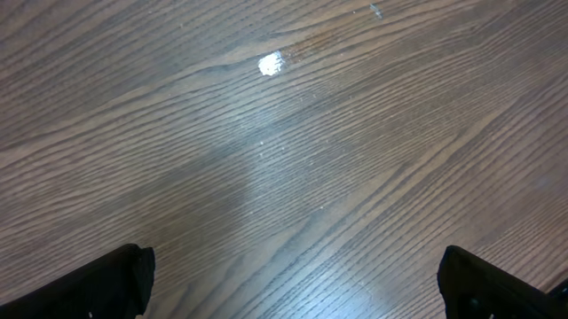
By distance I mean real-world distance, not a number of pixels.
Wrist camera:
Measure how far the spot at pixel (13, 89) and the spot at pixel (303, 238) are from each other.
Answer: 262 millimetres
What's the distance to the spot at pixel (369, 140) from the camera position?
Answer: 276 millimetres
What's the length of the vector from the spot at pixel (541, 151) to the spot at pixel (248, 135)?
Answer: 322 millimetres
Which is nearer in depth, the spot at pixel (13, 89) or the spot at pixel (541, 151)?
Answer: The spot at pixel (13, 89)
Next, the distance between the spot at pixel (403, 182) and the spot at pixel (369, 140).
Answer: 54 millimetres
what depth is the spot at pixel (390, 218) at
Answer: 279 millimetres
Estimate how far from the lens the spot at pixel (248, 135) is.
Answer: 254 millimetres
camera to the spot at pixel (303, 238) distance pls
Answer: 262 millimetres
